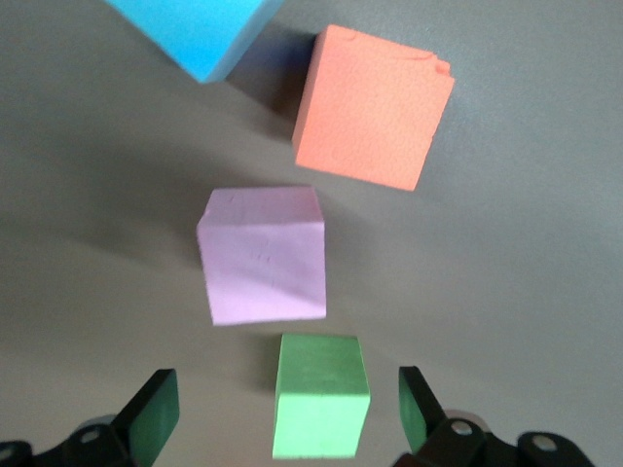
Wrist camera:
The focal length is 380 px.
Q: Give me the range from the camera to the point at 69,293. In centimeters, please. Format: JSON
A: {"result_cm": 25.9}
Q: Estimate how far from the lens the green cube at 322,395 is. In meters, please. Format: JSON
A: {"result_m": 0.243}
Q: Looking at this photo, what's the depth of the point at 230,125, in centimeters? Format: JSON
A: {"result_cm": 21.9}
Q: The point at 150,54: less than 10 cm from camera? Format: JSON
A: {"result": false}
